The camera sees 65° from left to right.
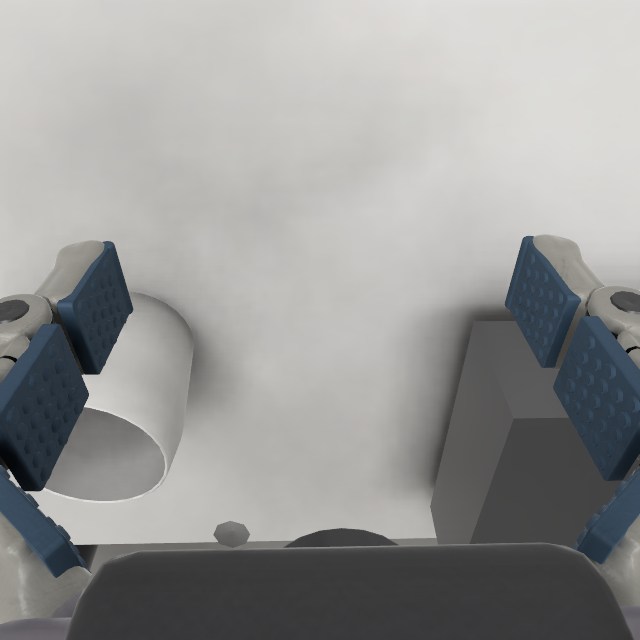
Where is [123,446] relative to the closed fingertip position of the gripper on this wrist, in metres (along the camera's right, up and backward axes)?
(-0.097, -0.076, -0.110)

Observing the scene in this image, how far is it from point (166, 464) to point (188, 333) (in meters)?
0.071

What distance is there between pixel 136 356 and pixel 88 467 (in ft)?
0.223

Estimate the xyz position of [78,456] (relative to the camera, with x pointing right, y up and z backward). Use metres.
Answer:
(-0.114, -0.065, -0.239)

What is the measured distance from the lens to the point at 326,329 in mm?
263

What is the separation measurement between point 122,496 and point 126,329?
0.246 ft

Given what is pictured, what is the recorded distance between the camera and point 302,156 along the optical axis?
0.206 meters

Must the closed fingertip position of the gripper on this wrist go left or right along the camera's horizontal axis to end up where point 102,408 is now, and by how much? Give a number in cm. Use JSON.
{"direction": "left", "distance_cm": 8.1}

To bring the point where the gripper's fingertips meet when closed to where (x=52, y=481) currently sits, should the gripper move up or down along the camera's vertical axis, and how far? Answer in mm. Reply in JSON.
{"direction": "down", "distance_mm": 84}

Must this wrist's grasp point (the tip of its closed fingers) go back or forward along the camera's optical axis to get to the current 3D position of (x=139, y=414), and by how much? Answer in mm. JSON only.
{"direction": "forward", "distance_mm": 56}

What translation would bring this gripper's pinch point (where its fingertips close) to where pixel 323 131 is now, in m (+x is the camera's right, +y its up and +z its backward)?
(0.002, 0.061, -0.060)

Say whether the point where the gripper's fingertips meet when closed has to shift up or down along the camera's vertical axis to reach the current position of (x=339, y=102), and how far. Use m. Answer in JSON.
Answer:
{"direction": "up", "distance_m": 0.070}

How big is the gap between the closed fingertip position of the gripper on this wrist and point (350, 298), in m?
0.112

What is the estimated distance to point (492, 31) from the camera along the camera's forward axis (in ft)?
0.588

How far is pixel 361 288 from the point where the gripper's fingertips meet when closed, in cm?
11.0

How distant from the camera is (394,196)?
0.713ft

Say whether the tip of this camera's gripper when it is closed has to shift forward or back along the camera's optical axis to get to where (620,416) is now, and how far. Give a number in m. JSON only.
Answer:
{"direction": "back", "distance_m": 0.047}

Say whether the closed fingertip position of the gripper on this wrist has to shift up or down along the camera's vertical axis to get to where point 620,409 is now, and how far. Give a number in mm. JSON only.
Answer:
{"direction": "down", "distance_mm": 30}

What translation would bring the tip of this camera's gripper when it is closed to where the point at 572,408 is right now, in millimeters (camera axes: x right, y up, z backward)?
(55, -32, 30)

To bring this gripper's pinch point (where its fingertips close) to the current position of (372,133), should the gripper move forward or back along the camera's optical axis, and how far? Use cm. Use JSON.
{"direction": "forward", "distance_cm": 6.1}
